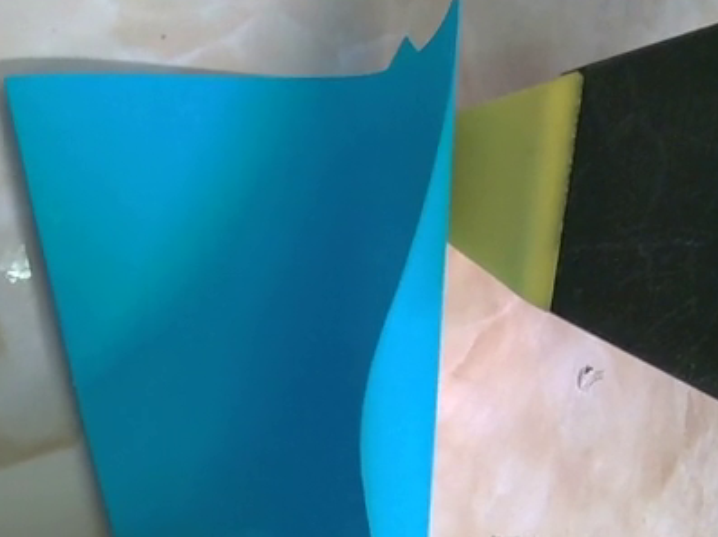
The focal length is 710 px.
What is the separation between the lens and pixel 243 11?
0.11 meters

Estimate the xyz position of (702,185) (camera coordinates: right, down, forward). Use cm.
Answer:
(4.3, -1.0, 8.9)

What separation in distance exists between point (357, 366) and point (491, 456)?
0.06 meters

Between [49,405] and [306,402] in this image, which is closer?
[49,405]

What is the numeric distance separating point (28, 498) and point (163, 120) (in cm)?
5.2

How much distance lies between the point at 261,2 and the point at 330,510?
0.265 feet

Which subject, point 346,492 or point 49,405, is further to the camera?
point 346,492

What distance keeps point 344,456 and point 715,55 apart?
0.250 ft

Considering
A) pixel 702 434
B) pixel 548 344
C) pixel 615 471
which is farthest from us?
pixel 702 434

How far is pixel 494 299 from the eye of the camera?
158 mm

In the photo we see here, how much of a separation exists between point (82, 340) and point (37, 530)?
0.96 inches

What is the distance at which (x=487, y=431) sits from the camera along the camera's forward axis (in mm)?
155

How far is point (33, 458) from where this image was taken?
87 mm

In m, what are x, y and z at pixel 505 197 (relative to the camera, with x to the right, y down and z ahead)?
(0.020, -0.010, 0.100)

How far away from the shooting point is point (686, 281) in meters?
0.09

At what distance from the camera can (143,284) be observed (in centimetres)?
9.5

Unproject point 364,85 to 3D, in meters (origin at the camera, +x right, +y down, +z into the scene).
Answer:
(0.001, -0.029, 0.117)

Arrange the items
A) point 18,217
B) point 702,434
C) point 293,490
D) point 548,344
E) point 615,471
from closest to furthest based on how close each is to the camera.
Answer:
point 18,217 < point 293,490 < point 548,344 < point 615,471 < point 702,434

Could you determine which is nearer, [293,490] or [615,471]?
[293,490]

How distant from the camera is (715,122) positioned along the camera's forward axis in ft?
0.29

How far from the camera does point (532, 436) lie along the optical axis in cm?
16.8

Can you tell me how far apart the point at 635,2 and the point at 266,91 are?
147 mm

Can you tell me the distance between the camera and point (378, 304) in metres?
0.11
